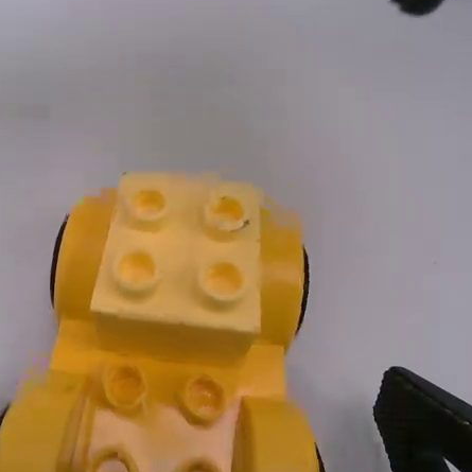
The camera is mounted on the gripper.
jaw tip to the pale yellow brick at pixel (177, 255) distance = 35 millimetres.
